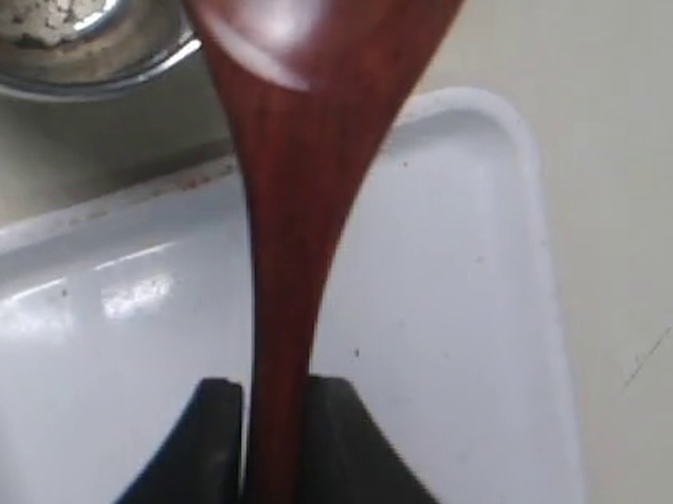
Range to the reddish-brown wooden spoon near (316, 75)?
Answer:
Looking through the camera, the reddish-brown wooden spoon near (316, 75) is about 3.5 in away.
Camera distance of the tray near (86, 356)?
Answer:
The tray near (86, 356) is at a depth of 8.7 in.
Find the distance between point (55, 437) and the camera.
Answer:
The distance between the lens and point (55, 437) is 8.7 in.
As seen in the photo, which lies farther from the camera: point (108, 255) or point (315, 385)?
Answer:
Depth comparison of point (108, 255) and point (315, 385): the farther is point (108, 255).
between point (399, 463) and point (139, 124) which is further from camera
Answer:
Between point (399, 463) and point (139, 124), the object deeper in the scene is point (139, 124).
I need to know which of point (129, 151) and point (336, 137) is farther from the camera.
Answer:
Ranking point (129, 151) and point (336, 137) by depth, the farther comes out as point (129, 151).
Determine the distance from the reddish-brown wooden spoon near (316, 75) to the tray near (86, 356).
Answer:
Going straight from the reddish-brown wooden spoon near (316, 75) to the tray near (86, 356) covers 6.1 in.
